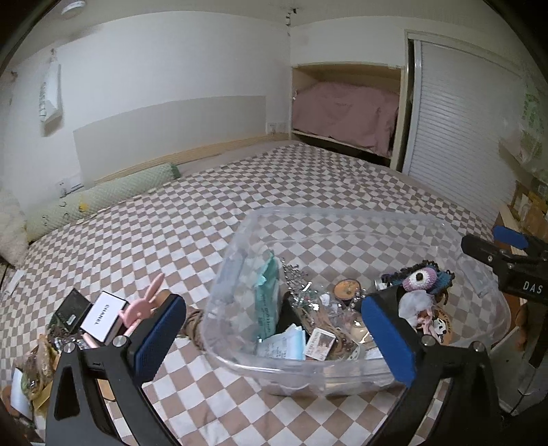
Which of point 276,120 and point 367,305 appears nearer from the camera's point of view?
point 367,305

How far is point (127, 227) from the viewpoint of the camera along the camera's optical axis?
0.645m

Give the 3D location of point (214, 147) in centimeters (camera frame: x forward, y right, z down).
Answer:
(115.9, -34.5, -53.3)

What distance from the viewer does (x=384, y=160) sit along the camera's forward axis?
106.9 cm

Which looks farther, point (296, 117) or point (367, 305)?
point (296, 117)

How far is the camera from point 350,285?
15.00 inches

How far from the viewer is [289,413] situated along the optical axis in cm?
23.7

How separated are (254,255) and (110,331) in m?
0.332

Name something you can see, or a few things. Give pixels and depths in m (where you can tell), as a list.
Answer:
- teal pack [266,302]: 0.303 m
- tub [343,220]: 0.340 m
- dark box [71,308]
- white box [102,317]: 0.305 m
- crochet eye doll [419,279]: 0.252 m
- checked bed [275,178]: 0.935 m

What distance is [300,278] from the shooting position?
38.7 centimetres

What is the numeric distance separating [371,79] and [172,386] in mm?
1733

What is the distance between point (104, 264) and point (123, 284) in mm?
137

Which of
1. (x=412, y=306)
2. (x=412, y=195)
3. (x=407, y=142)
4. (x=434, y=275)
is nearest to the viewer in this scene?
(x=412, y=306)

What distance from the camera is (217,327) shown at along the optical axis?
174 millimetres

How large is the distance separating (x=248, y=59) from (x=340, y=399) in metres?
1.540

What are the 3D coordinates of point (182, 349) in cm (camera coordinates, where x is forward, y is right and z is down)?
(32.6, -16.8, 21.2)

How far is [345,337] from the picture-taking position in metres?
0.253

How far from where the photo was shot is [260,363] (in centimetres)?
14.4
